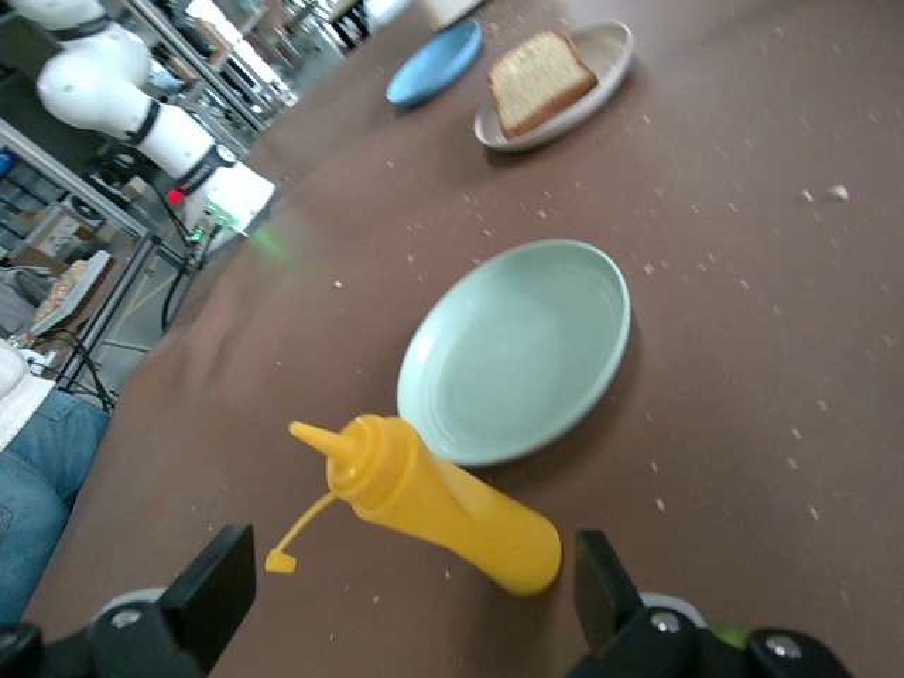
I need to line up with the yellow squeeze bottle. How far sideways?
That's 1.8 cm to the left.
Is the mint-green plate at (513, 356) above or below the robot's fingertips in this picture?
In the picture, the mint-green plate at (513, 356) is above the robot's fingertips.
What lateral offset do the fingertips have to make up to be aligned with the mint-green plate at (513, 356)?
About 5.8 cm to the right, I think.
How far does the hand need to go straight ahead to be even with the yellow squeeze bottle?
About 6.4 cm, forward only.
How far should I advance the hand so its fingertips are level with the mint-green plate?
About 26.2 cm along the axis.
